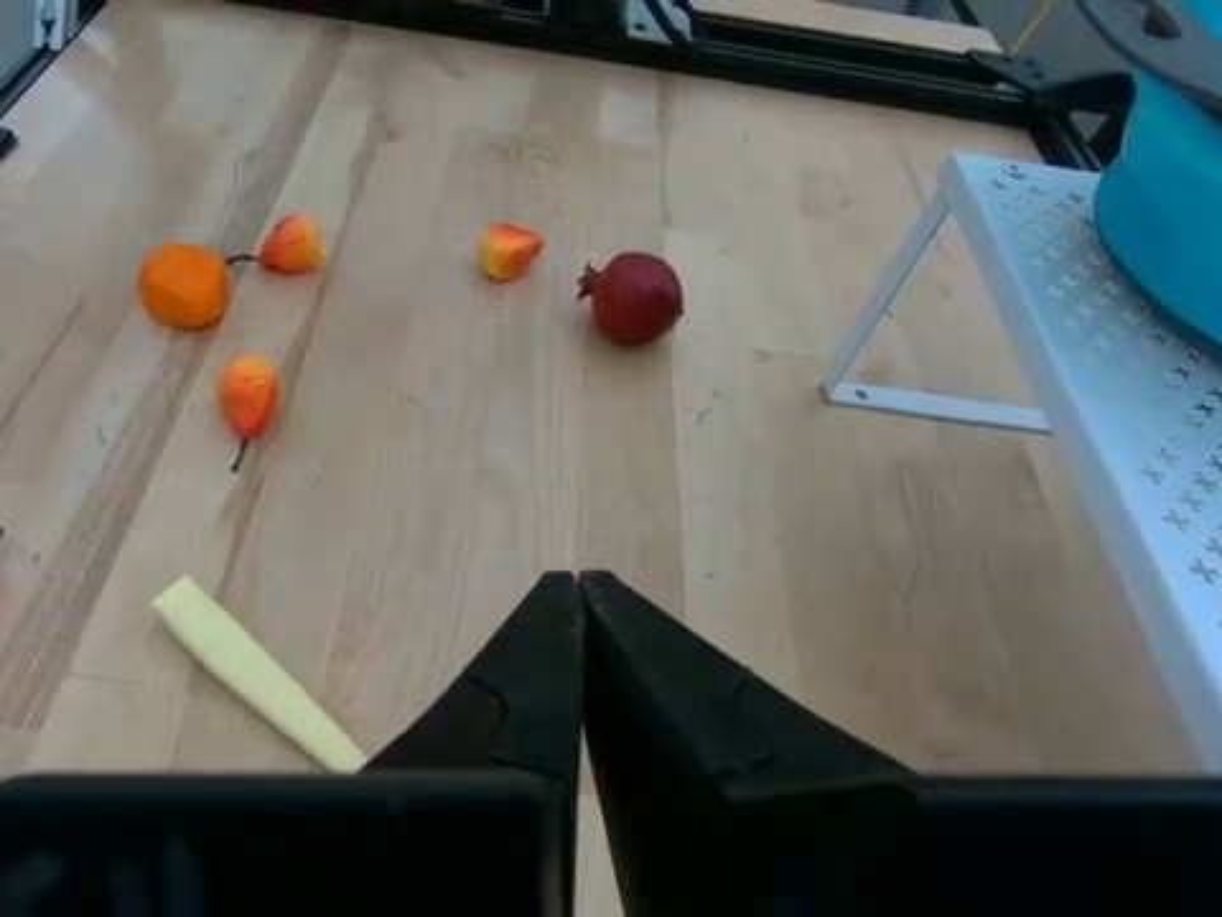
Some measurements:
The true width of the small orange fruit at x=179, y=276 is 4 centimetres.
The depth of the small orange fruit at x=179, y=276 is 40 centimetres.
